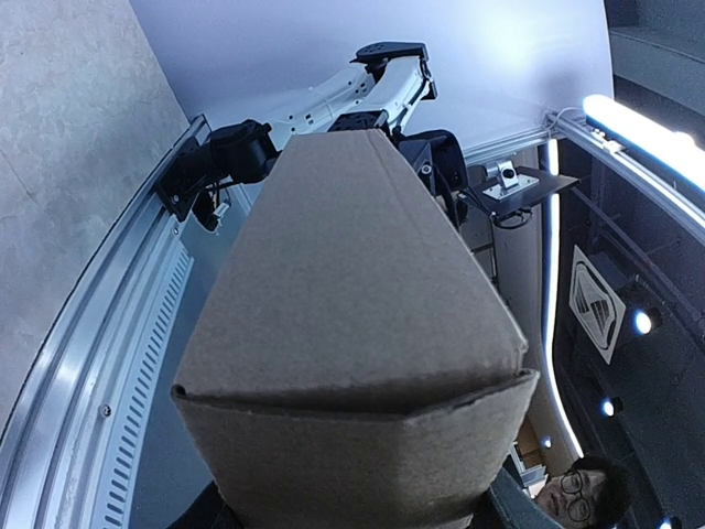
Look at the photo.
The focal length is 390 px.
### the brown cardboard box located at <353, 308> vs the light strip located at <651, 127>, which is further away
light strip

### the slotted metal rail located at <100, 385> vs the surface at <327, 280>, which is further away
slotted metal rail located at <100, 385>

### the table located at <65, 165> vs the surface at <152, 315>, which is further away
surface at <152, 315>

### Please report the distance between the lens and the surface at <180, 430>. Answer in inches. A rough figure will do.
14

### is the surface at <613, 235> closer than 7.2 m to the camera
yes

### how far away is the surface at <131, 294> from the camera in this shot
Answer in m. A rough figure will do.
0.36

